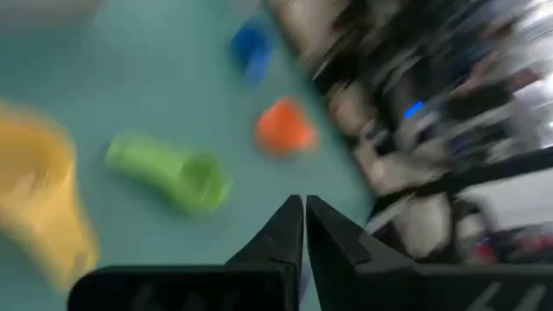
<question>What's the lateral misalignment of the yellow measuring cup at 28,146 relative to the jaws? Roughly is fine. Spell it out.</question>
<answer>twenty-two centimetres to the left</answer>
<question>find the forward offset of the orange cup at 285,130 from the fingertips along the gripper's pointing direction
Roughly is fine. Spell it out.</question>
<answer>thirty-five centimetres</answer>
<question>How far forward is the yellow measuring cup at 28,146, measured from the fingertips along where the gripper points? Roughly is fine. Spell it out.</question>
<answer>twelve centimetres</answer>
